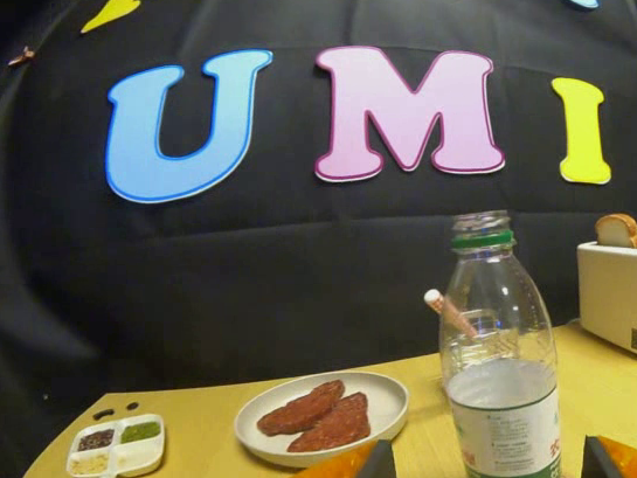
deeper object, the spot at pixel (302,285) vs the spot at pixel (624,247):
the spot at pixel (302,285)
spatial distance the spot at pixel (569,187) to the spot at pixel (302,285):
57.3 cm
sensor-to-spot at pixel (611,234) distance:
41.5 cm
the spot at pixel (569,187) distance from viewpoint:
65.8 cm
